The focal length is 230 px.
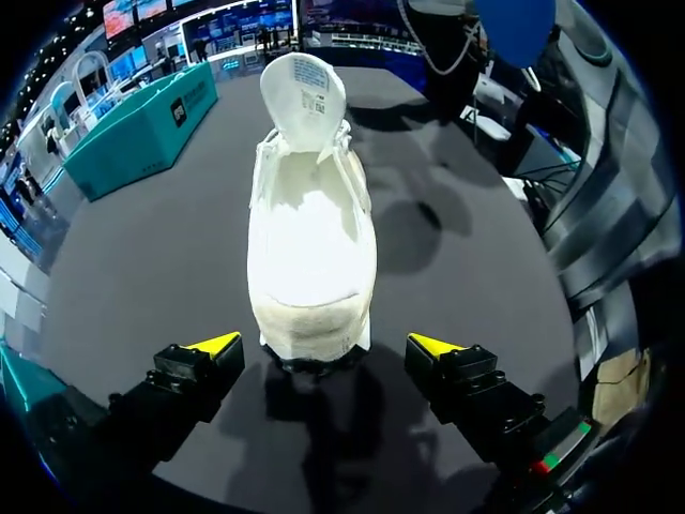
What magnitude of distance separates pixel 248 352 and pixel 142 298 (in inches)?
6.19

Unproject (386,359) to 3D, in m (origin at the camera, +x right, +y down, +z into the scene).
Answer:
(0.045, 0.089, 0.179)

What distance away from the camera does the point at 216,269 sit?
0.714 ft

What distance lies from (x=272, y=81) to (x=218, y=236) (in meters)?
0.18

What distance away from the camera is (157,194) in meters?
0.28

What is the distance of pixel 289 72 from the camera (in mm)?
124

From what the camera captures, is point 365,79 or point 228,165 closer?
point 228,165

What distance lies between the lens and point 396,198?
27.2cm

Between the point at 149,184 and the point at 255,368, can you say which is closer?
the point at 255,368

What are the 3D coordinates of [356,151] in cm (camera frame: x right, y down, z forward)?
(3.3, -16.2, 32.2)

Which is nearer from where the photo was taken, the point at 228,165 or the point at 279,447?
the point at 279,447

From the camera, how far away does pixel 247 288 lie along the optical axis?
8.26 inches

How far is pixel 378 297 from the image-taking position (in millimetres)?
208

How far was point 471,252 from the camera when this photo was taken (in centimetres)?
23.6

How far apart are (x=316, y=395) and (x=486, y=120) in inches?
79.33

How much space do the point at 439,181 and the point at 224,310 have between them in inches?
12.70

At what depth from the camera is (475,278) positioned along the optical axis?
218 millimetres
